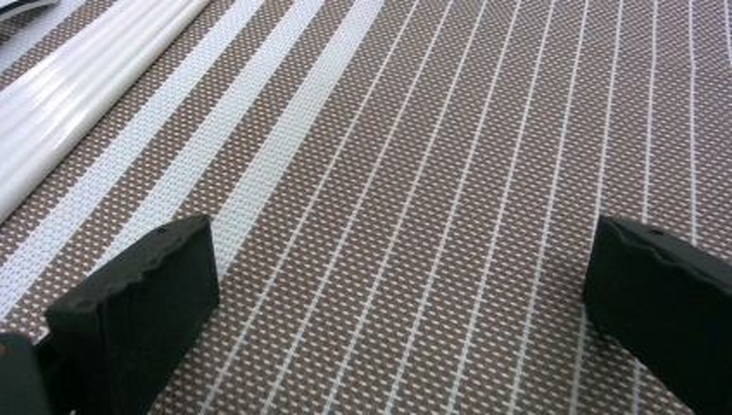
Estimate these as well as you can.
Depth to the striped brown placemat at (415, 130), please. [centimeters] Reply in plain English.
Roughly 11.9 cm from the viewpoint.

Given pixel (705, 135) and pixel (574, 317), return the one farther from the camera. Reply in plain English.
Farther: pixel (705, 135)

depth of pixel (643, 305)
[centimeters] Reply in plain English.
I'd say 6.9 cm.

